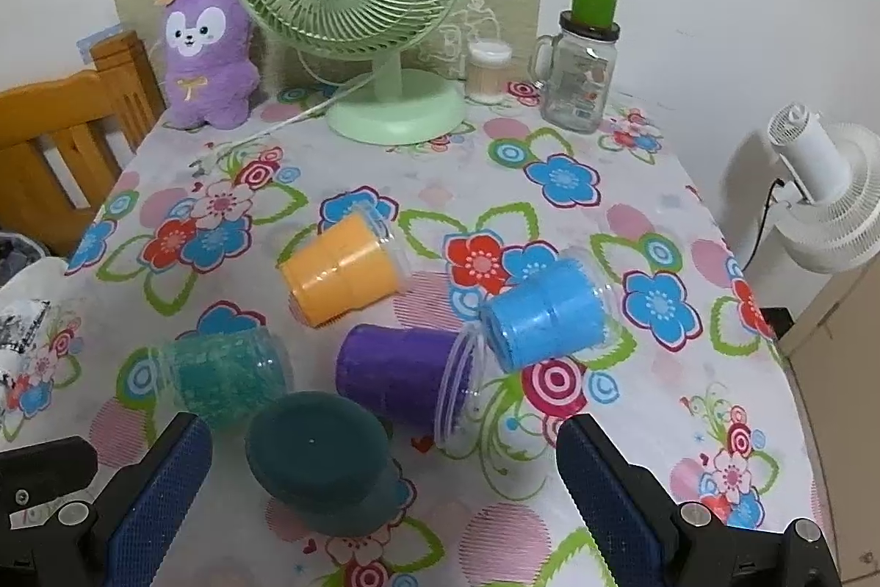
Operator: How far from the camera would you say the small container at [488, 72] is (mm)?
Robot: That's 507 mm.
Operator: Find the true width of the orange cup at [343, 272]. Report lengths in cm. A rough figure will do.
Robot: Looks like 7 cm.
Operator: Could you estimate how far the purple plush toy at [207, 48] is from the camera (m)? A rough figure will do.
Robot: Estimated at 0.47 m.
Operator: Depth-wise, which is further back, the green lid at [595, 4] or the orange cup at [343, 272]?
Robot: The green lid is the farther one.
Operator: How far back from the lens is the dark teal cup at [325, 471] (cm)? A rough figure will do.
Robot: Its depth is about 17 cm.
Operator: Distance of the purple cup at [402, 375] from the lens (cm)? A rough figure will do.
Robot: Approximately 25 cm.
